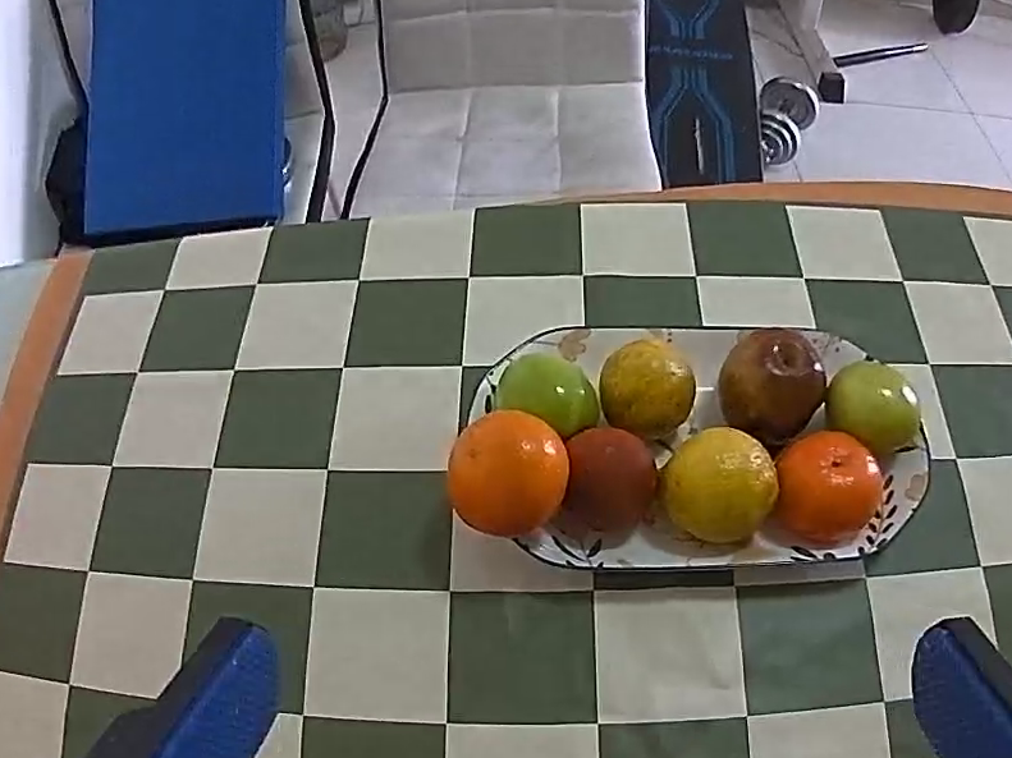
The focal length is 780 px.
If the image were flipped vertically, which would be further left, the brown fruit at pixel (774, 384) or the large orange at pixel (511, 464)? the large orange
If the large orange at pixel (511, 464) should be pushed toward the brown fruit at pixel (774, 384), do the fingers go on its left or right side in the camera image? left
